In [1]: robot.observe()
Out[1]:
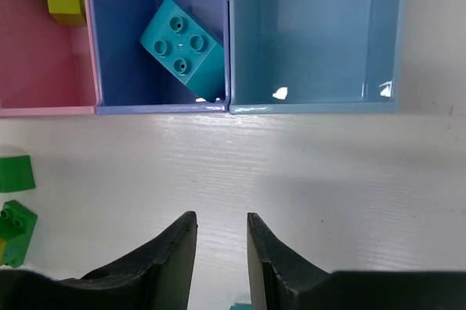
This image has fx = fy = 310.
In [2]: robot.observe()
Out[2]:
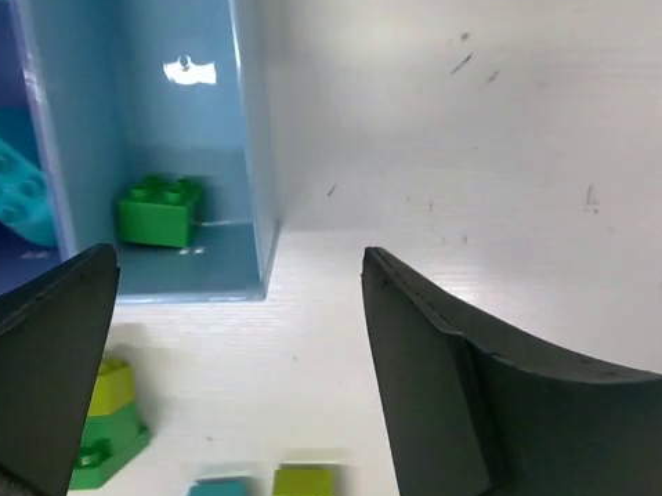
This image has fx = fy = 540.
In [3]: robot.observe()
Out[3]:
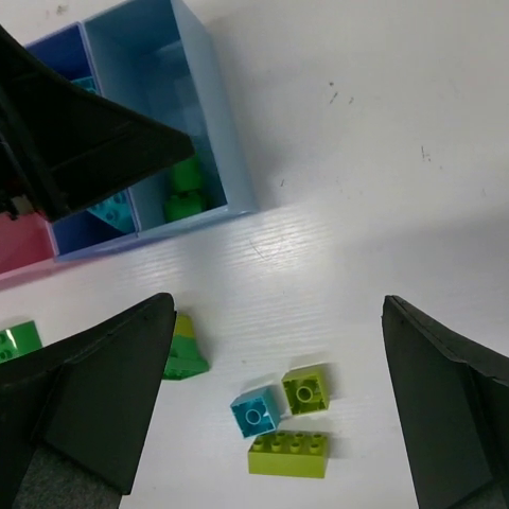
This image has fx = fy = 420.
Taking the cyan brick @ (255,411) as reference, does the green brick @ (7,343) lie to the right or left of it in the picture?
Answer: left
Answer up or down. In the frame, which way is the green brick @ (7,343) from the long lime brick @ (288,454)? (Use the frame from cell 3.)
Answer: up
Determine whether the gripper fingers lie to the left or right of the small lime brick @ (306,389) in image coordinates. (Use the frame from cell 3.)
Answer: left
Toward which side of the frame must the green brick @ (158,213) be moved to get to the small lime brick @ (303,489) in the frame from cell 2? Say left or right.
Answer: right
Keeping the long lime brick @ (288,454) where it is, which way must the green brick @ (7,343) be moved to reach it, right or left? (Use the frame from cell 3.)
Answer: right
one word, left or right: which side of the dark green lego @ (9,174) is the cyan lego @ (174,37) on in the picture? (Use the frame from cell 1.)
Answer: right
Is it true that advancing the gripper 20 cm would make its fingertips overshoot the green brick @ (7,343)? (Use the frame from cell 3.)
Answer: yes
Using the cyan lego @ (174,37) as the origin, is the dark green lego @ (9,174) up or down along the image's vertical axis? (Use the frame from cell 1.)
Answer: down
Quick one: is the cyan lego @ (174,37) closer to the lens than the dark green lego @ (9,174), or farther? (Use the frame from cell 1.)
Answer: closer
